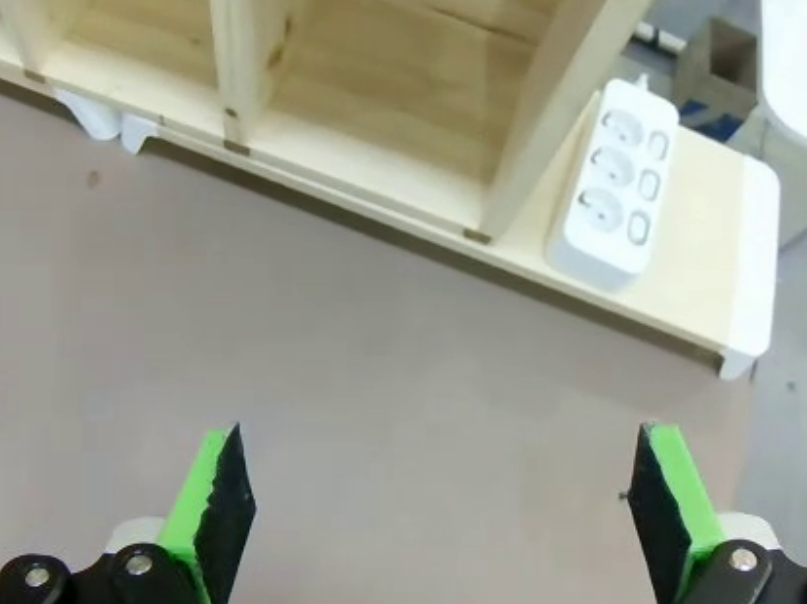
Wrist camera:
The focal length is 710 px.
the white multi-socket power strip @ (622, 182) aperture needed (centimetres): 7.4
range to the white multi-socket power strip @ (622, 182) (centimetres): 52.9
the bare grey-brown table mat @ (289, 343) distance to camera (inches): 20.4
